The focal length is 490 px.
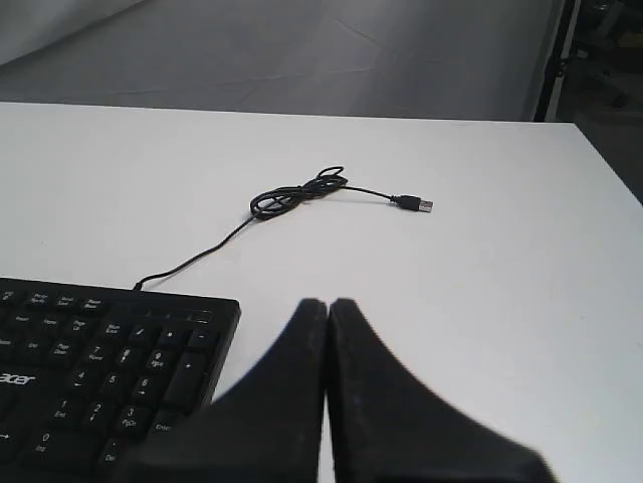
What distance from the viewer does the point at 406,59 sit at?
0.975m

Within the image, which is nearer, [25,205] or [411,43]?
[25,205]

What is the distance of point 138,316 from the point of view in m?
0.313

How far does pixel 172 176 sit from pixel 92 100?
68.1 centimetres

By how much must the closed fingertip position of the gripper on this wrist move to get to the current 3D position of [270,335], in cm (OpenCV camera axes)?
(-3.5, 4.2, 20.9)

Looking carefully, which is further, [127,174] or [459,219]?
[127,174]

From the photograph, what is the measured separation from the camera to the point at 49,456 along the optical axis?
9.40 inches

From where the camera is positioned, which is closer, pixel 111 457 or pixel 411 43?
pixel 111 457

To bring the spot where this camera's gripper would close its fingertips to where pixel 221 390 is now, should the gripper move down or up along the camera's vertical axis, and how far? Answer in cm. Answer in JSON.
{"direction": "down", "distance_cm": 6.6}

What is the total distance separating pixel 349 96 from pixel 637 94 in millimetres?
1885

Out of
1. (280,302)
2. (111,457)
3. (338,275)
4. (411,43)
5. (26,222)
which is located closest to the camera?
(111,457)

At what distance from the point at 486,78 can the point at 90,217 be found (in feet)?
2.682

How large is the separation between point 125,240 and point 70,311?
0.106 metres

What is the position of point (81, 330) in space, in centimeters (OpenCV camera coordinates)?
(-14.4, 6.6, 30.2)

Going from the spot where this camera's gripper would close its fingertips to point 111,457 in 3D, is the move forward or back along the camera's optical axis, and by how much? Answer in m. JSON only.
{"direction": "forward", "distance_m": 0.119}

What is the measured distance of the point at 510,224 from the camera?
1.432 ft

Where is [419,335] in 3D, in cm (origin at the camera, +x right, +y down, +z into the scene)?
(6.6, 7.6, 33.1)

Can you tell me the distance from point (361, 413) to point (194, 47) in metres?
1.025

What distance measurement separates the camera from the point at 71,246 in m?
0.406

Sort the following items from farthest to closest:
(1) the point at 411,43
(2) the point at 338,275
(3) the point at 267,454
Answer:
(1) the point at 411,43, (2) the point at 338,275, (3) the point at 267,454

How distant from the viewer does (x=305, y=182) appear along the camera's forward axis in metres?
0.494

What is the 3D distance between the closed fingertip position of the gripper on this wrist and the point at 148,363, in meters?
0.195

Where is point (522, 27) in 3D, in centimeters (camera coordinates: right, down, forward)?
(38.1, -36.5, 94.2)

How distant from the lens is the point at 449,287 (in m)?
0.369

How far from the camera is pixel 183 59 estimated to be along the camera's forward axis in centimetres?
100.2

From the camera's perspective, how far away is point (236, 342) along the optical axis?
0.324 meters

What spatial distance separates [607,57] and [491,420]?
2658 mm
